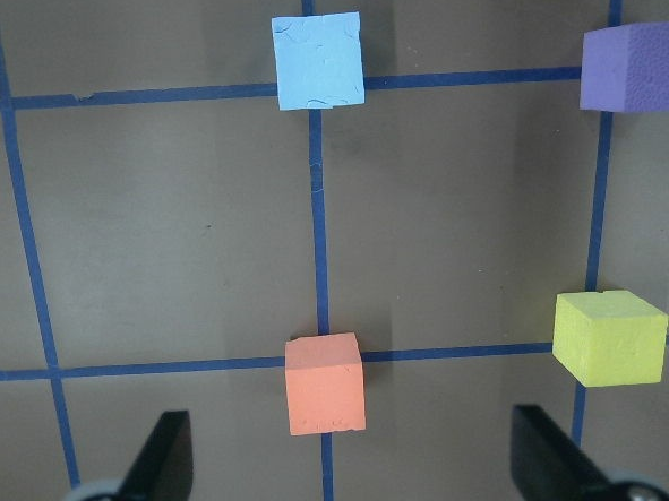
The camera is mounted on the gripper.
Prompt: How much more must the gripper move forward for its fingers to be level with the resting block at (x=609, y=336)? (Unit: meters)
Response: 0.246m

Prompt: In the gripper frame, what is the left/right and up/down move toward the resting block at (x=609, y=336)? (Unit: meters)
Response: right: 0.220m, down: 0.050m

